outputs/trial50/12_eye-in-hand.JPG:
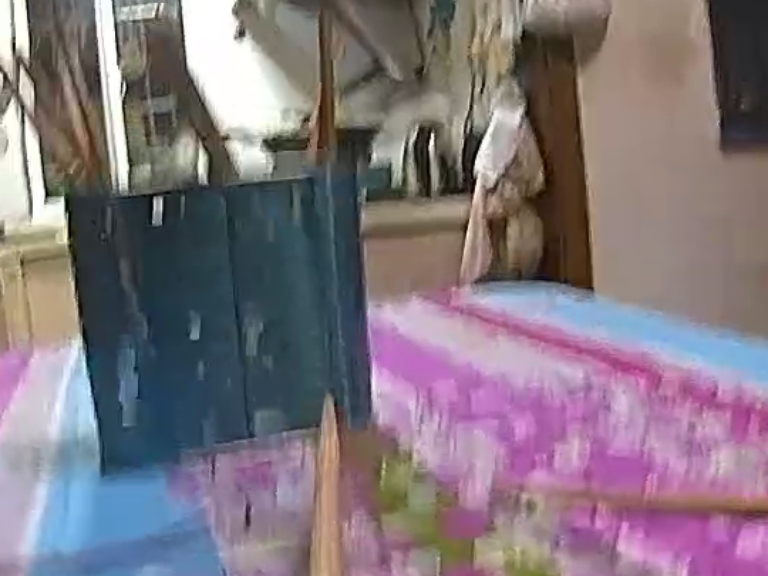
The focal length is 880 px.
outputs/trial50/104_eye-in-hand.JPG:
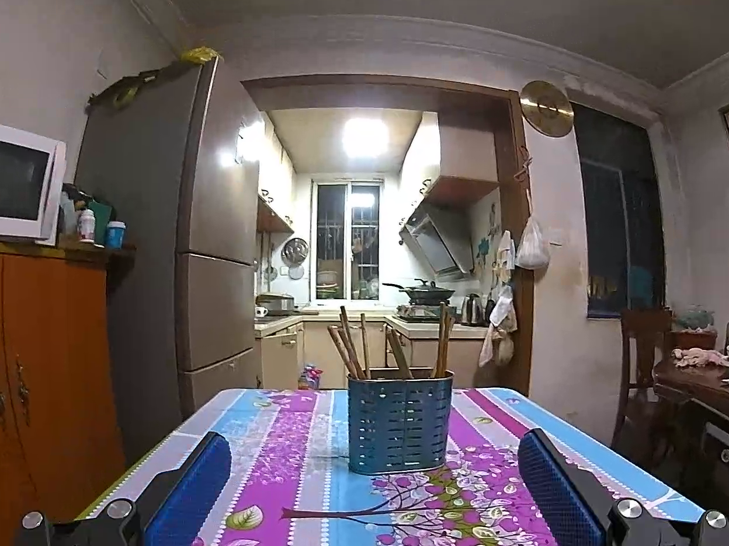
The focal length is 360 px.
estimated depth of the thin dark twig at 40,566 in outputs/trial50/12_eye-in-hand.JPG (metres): 0.320
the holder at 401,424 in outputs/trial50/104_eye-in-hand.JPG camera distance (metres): 0.478
